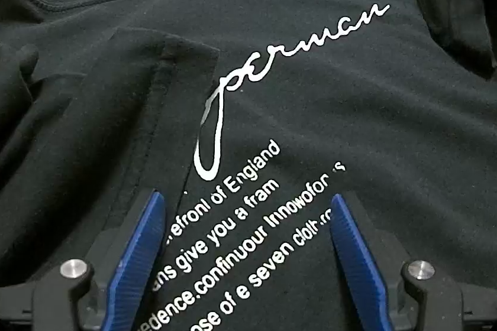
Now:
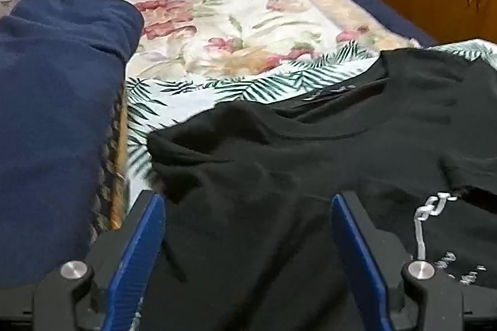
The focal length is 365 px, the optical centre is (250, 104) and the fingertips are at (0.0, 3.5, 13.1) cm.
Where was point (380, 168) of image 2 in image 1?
[177, 23]
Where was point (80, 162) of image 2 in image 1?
out of view
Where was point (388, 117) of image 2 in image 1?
out of view
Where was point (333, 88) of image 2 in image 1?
out of view
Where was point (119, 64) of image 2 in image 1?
out of view
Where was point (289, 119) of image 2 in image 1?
out of view
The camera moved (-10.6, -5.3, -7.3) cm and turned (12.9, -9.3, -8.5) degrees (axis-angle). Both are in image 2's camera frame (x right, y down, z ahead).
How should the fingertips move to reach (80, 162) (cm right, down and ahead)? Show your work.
Match in image 1: out of view, so can't triangulate
Depth by eye ~ 16.9 cm
Right of the camera ~ -8.6 cm
Down from the camera ~ 2.9 cm
From the fingertips = (right, down, depth) - fingertips = (-8.6, 2.9, 16.9) - (0.0, 3.5, 13.1) = (-8.6, -0.6, 3.8) cm
Is that point where the fingertips would close? no
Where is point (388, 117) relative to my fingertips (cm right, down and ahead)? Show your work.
Match in image 1: out of view, so can't triangulate
Depth by eye ~ 31.9 cm
Right of the camera ~ 12.7 cm
Down from the camera ~ 1.2 cm
From the fingertips = (right, down, depth) - fingertips = (12.7, 1.2, 31.9) - (0.0, 3.5, 13.1) = (12.7, -2.3, 18.8) cm
Is that point where the fingertips would close? no
